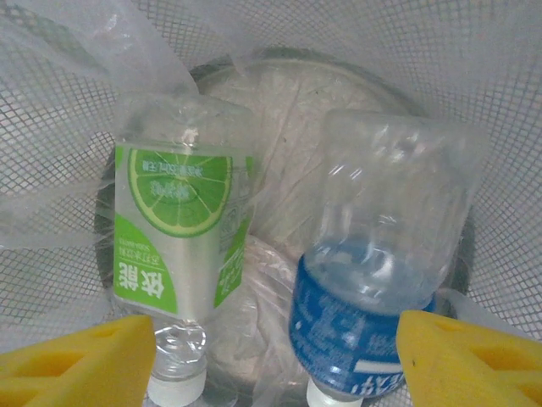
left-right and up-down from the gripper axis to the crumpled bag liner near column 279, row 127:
right: 0.004 m and up: 0.032 m
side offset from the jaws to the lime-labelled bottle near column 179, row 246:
left: 0.042 m
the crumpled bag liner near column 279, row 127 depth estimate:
0.183 m
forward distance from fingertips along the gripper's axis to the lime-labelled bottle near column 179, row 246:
0.054 m
